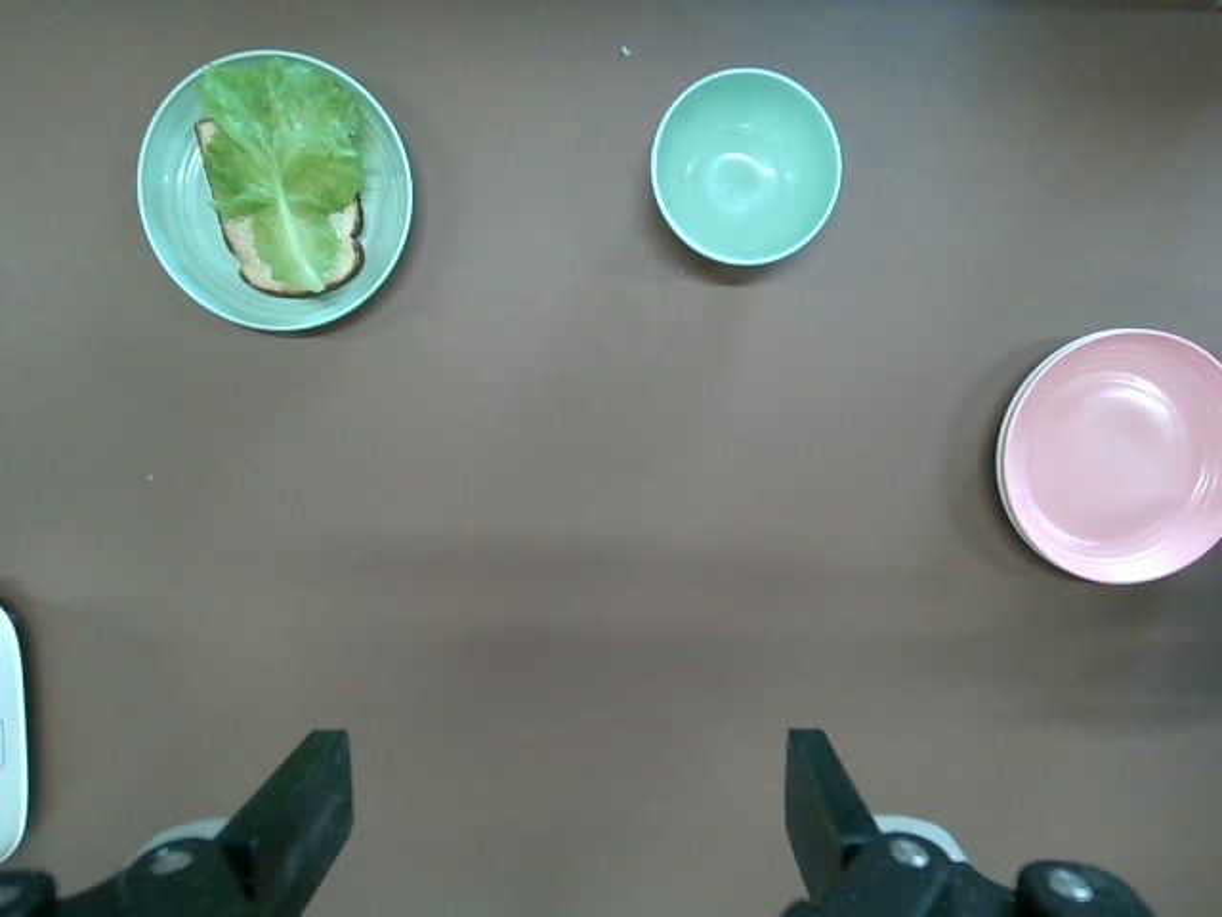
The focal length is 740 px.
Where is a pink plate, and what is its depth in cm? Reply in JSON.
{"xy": [1117, 457], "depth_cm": 58.7}
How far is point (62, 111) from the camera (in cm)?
55.4
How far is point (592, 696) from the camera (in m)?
0.605
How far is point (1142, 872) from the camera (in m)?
0.630
